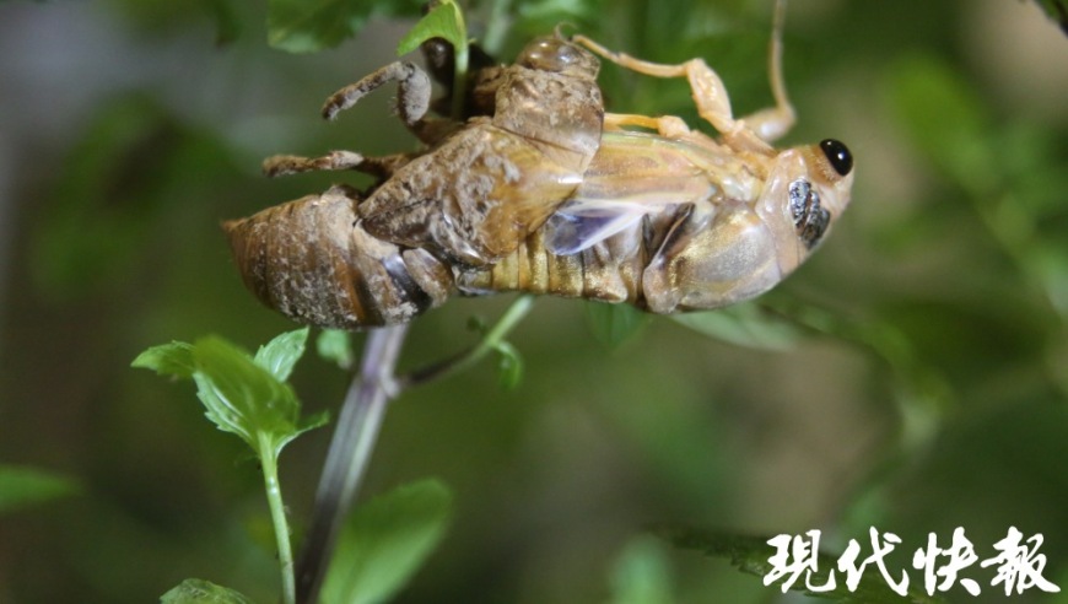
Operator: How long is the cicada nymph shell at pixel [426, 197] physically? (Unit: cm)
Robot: My estimate is 3.3cm.
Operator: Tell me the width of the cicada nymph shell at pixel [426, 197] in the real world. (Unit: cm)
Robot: Best guess: 1.8cm.
